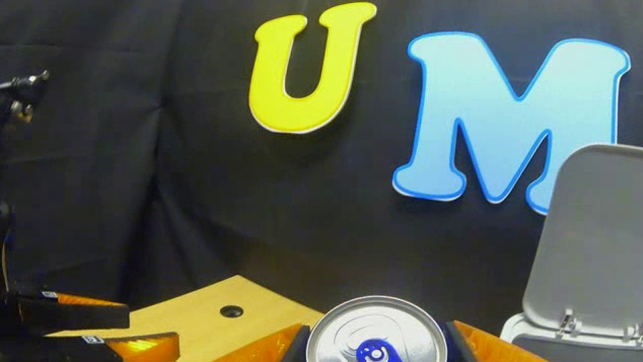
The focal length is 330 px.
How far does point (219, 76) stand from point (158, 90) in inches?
10.92

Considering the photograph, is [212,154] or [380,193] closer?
[380,193]

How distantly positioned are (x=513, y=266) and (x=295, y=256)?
1.402ft

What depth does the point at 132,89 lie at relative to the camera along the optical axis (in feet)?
2.97

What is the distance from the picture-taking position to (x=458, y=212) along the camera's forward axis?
0.45 meters

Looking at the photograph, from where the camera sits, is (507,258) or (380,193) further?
(380,193)

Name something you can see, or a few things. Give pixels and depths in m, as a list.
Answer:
- pop can [378,358]: 0.113 m

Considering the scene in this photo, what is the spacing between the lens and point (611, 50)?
28.8 cm

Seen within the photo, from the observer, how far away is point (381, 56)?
20.16 inches

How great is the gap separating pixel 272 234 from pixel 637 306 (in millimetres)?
653

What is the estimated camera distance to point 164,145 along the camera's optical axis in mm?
912

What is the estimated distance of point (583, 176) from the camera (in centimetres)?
17.9

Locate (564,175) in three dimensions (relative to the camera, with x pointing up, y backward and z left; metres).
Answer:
(0.006, -0.188, -0.175)

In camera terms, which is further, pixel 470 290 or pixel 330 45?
pixel 330 45

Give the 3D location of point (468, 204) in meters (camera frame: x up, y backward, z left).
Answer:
(-0.039, -0.442, -0.215)

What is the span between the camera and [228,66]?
735 millimetres

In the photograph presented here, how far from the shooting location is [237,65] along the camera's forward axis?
71.7 cm

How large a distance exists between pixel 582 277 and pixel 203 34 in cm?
100.6
